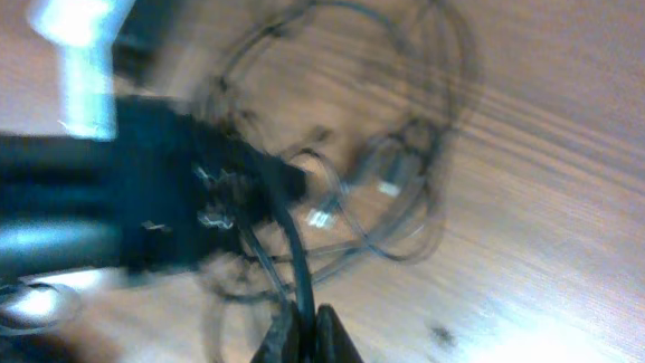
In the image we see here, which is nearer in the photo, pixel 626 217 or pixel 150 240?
pixel 150 240

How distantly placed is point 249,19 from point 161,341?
0.285 meters

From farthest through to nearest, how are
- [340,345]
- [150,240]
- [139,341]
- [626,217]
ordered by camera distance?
[139,341] > [626,217] > [150,240] > [340,345]

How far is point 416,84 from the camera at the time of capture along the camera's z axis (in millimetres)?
273

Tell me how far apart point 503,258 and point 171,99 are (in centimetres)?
29.1

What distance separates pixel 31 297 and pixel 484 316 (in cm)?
40.1

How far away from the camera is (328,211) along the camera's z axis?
286 mm

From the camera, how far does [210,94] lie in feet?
0.977

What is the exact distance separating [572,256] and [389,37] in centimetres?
20.7

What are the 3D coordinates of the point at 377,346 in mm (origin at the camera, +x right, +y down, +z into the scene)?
(43, 130, 284)

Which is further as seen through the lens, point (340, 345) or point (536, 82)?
point (536, 82)

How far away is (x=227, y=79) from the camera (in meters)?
0.295

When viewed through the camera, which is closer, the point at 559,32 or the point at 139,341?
the point at 559,32

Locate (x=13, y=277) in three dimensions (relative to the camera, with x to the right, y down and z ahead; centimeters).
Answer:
(-11.4, 3.6, 12.9)

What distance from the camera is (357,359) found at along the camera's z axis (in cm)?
6.4

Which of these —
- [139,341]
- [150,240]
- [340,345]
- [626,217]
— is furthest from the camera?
[139,341]

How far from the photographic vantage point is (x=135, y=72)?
1.008ft

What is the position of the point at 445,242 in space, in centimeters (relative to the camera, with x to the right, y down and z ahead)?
(9.2, 4.6, 27.3)

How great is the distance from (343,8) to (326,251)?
18.9cm

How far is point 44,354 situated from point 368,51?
39.4 cm

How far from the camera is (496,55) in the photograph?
0.866 feet

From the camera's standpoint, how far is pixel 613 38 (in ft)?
0.829

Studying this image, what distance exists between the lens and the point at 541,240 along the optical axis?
26.3cm
